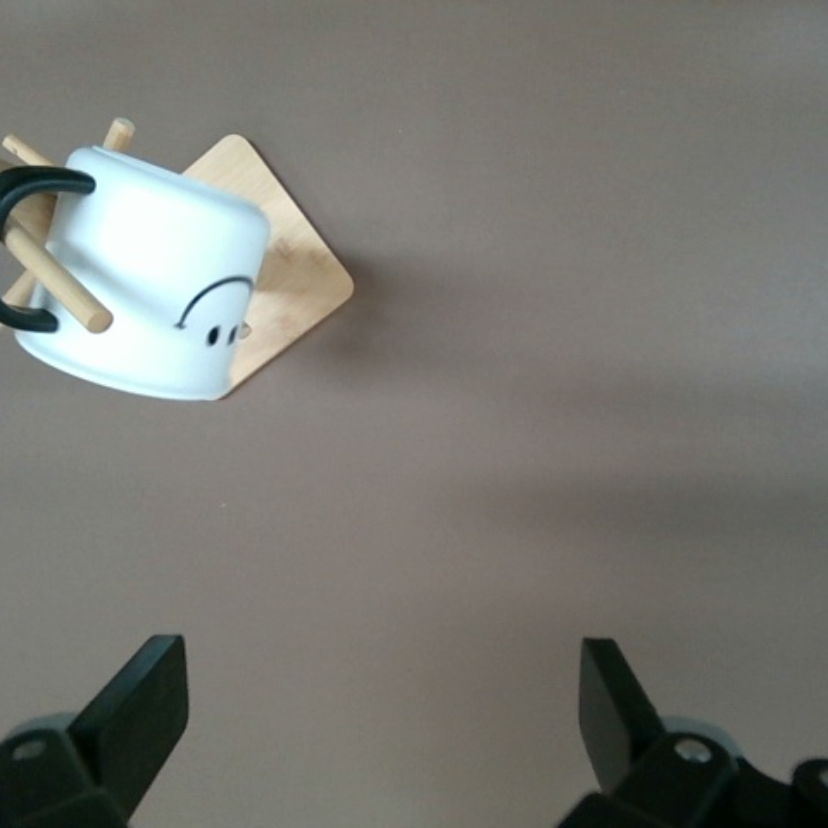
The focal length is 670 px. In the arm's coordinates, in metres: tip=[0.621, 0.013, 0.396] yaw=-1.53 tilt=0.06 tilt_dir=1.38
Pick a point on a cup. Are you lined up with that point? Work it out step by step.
Cup: pixel (154, 285)
Where the gripper would land: (441, 459)
Gap right in the image ~ -0.105 m
Gap up in the image ~ 0.110 m
Image right, in the arm's axes = (cos(yaw), sin(yaw)) = (cos(-1.53), sin(-1.53)) = (0.041, -0.999)
Image up, in the arm's axes = (-sin(yaw), cos(yaw)) = (0.999, 0.041)
Move = gap right * image right + gap up * image up = -0.105 * (0.041, -0.999) + 0.110 * (0.999, 0.041) = (0.106, 0.109) m
Target = tip + move = (0.621, 0.013) + (0.106, 0.109) = (0.727, 0.122) m
Distance to move = sqrt(0.106**2 + 0.109**2) = 0.152 m
Lined up (within 0.02 m)? 0.152 >= 0.02, so no
